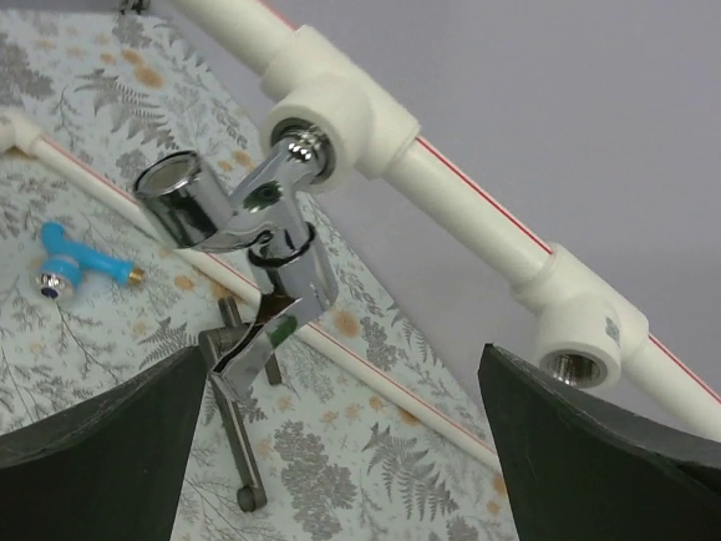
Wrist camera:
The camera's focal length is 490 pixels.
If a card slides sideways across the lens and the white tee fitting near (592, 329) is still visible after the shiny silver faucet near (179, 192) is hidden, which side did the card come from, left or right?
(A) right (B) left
B
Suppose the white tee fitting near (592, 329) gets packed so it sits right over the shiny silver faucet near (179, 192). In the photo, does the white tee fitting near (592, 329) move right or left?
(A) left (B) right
A
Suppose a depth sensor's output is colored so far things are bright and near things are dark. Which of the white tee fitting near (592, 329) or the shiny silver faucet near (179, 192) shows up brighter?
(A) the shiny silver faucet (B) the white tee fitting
B
